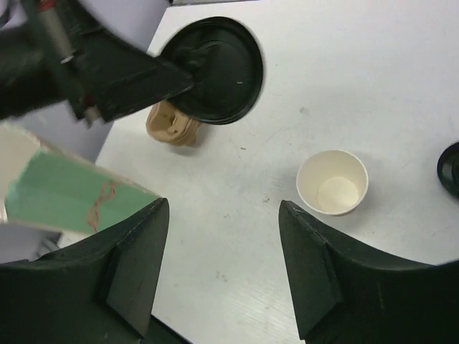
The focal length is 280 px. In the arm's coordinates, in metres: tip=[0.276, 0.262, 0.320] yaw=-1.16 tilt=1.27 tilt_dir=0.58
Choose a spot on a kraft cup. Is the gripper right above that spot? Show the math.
Kraft cup: at (332, 179)
Where the gripper would land: (327, 251)
Gap right in the image ≈ 0.021 m
Gap up in the image ≈ 0.110 m
Image right, in the arm's axes = (cos(yaw), sin(yaw)) = (cos(-1.16), sin(-1.16)) = (0.399, -0.917)
Image up, in the arm's axes = (-sin(yaw), cos(yaw)) = (0.917, 0.399)
Move = gap right · image right + gap up · image up = 0.021 · (0.399, -0.917) + 0.110 · (0.917, 0.399) = (0.109, 0.025) m
Target = tip + move = (0.276, 0.262) + (0.109, 0.025) = (0.385, 0.287) m
Length of the move = √(0.109² + 0.025²) = 0.112 m
Lined up (within 0.02 m)? 0.112 ≥ 0.02, so no
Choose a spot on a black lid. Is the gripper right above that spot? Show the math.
Black lid: at (448, 161)
Where the gripper would land: (327, 251)
Gap right in the image ≈ 0.170 m
Gap up in the image ≈ 0.108 m
Image right, in the arm's axes = (cos(yaw), sin(yaw)) = (cos(-1.16), sin(-1.16)) = (0.399, -0.917)
Image up, in the arm's axes = (-sin(yaw), cos(yaw)) = (0.917, 0.399)
Move = gap right · image right + gap up · image up = 0.170 · (0.399, -0.917) + 0.108 · (0.917, 0.399) = (0.167, -0.113) m
Target = tip + move = (0.276, 0.262) + (0.167, -0.113) = (0.443, 0.149) m
Length of the move = √(0.167² + (-0.113)²) = 0.202 m
Lined up (within 0.02 m)? 0.202 ≥ 0.02, so no
